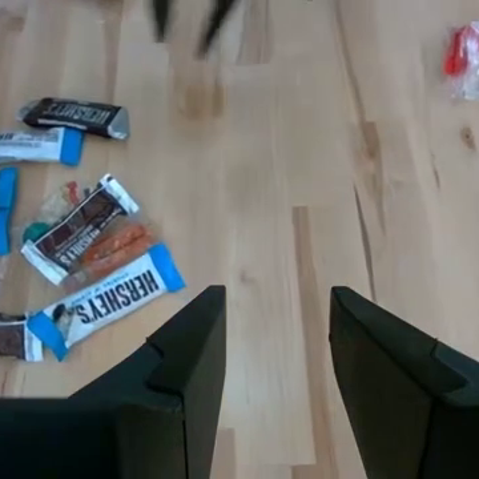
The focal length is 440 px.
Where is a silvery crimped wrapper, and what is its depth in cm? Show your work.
Position in the image: (99, 119)
Endpoints: (21, 108), (128, 124)
Size in the image = sqrt((128 - 21)^2 + (124 - 108)^2) = 108 px
Actual size: about 8.6 cm
Depth = focal length * actual size / size in the image = 440 * 8.6 / 108 = 35.0 cm
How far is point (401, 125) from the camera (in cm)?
31.0
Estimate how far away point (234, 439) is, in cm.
24.1
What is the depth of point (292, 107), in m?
0.32
